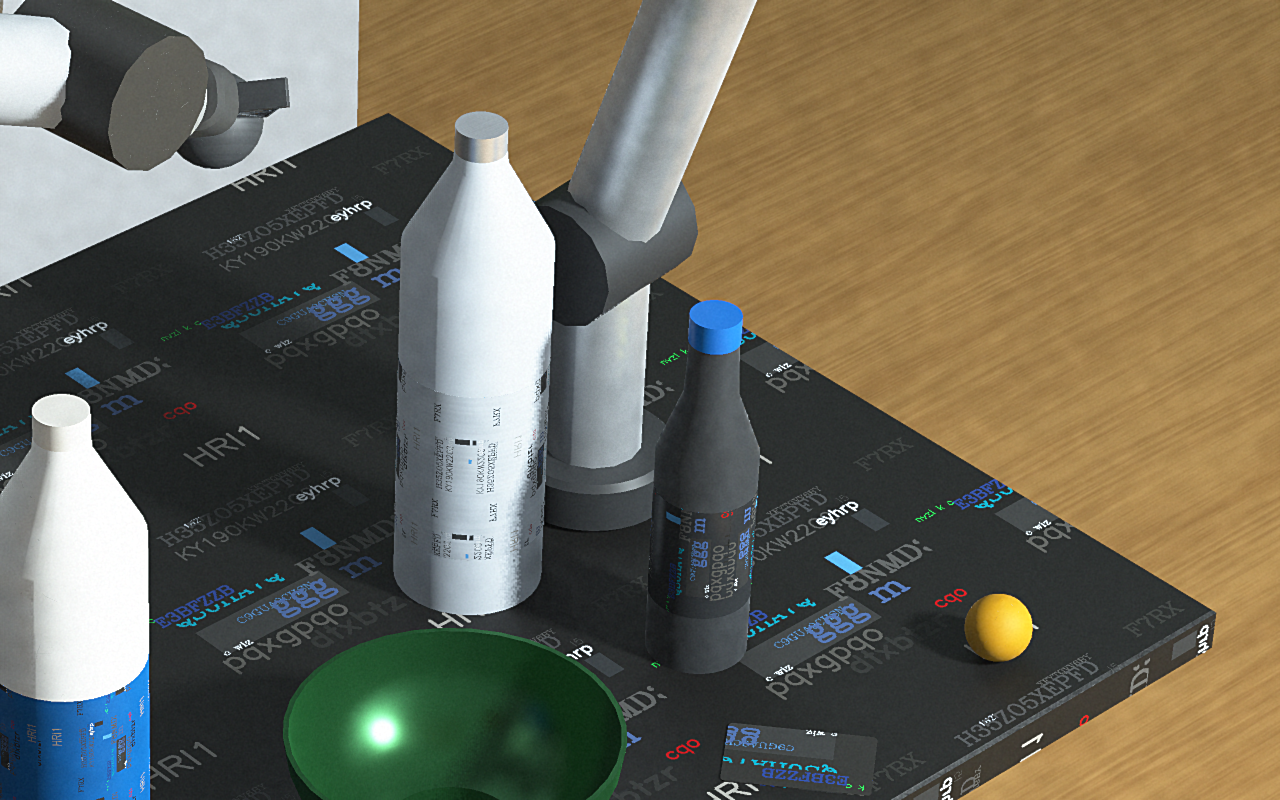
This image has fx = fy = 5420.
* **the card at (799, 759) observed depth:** 309 cm
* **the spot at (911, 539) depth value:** 327 cm
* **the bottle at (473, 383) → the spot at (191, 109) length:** 32 cm
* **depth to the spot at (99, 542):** 282 cm
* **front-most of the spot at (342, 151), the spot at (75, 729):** The spot at (75, 729)
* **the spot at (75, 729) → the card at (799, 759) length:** 45 cm
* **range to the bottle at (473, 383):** 310 cm
